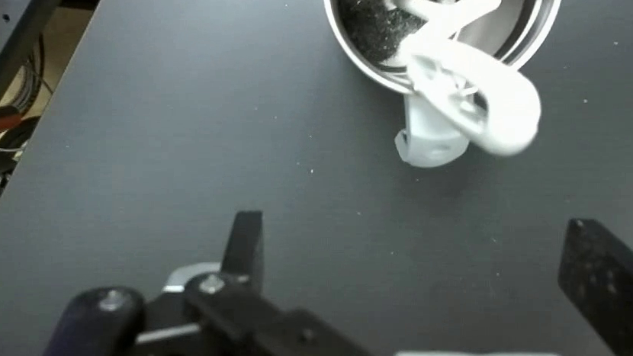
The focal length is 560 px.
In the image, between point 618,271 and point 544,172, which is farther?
point 544,172

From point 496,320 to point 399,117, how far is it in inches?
7.63

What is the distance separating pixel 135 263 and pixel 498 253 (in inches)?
12.21

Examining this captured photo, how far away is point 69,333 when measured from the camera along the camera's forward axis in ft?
0.322

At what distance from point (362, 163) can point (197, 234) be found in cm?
15.4

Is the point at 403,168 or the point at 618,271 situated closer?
the point at 618,271

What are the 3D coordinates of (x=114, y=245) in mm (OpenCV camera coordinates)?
(-177, 59, 487)

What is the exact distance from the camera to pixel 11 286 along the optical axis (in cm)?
50.5

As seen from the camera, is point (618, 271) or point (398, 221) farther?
point (398, 221)

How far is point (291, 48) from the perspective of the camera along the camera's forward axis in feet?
1.426

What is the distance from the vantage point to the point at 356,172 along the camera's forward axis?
455mm

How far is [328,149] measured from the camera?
452 mm

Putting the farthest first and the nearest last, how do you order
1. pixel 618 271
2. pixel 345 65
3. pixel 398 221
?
pixel 398 221
pixel 345 65
pixel 618 271

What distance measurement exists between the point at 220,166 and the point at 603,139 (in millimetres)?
304

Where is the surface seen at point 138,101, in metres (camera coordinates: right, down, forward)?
(-0.145, -0.063, 0.454)

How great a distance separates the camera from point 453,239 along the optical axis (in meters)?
0.464

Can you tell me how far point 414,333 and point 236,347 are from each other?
416 millimetres

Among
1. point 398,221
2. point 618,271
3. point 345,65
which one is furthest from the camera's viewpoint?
point 398,221

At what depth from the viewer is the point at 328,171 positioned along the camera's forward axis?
1.498ft

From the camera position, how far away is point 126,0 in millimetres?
435

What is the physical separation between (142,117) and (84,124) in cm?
5.1

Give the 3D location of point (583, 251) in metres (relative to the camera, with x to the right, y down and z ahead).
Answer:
(0.071, 0.020, 0.149)

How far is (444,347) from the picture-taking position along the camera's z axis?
488 millimetres
